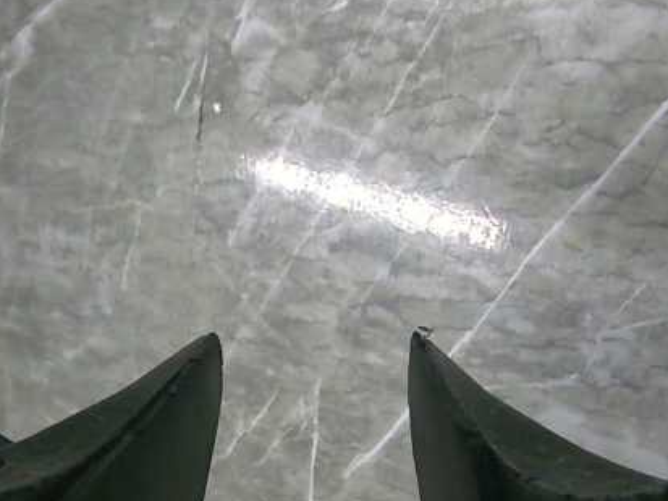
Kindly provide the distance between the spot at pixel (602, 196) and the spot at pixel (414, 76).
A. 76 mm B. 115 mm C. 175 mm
A.

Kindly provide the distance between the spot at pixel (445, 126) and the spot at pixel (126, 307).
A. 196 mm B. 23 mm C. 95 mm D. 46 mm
A.

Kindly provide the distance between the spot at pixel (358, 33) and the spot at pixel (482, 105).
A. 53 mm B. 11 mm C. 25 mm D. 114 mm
A.

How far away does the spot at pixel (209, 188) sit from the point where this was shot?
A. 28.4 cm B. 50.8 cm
A.

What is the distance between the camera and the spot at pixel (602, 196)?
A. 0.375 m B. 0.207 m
B.

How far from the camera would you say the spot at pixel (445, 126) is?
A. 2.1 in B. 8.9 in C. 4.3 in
B.

